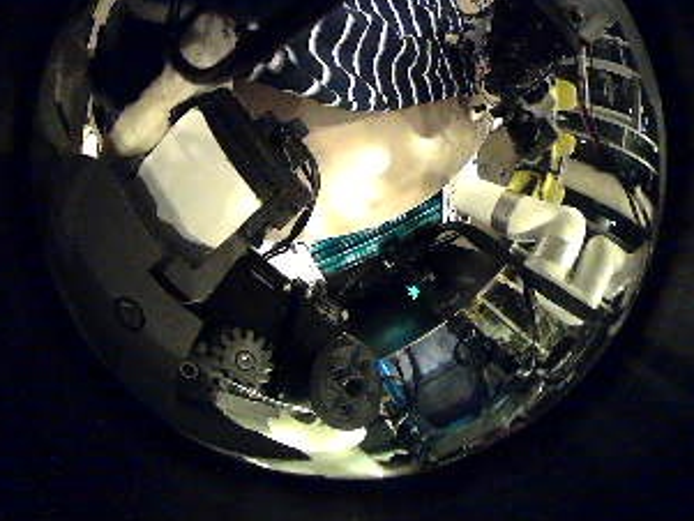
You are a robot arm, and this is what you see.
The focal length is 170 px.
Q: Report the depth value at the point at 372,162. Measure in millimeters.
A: 194 millimeters
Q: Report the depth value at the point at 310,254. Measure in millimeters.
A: 343 millimeters
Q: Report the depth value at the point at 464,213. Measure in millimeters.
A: 361 millimeters
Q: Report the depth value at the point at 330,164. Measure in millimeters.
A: 181 millimeters
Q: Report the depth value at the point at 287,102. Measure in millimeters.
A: 118 millimeters
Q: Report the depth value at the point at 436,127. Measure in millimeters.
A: 185 millimeters
